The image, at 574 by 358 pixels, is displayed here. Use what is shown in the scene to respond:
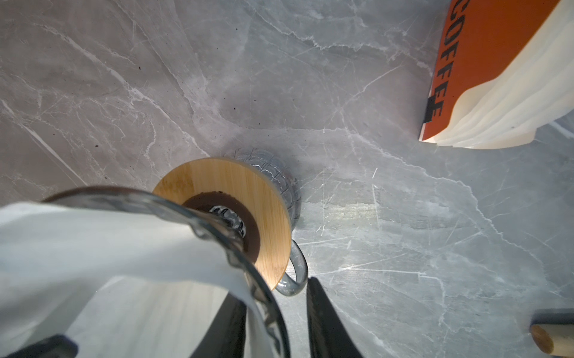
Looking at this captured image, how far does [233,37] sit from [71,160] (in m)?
0.246

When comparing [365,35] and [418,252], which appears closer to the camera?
[365,35]

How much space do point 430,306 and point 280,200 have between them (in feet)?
0.826

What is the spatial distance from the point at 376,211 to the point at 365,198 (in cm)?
1.9

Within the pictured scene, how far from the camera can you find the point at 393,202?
0.225 m

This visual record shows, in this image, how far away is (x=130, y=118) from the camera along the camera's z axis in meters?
0.237

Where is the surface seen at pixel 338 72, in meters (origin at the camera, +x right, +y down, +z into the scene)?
(0.061, -0.098, 0.210)

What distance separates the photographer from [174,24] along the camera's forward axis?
0.216m

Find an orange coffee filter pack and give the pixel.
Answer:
[484,56]

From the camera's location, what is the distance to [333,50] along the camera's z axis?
0.679 ft

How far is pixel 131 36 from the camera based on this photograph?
0.729ft

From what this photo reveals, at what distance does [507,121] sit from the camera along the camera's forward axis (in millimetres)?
146

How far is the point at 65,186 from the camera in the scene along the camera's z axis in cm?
25.8

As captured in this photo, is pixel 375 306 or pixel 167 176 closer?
pixel 167 176

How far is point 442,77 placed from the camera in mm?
185

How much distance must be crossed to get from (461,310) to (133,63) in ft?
1.526

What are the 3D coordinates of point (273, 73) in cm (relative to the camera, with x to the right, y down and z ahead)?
(-0.7, -10.0, 21.5)

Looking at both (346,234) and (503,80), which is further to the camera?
(346,234)
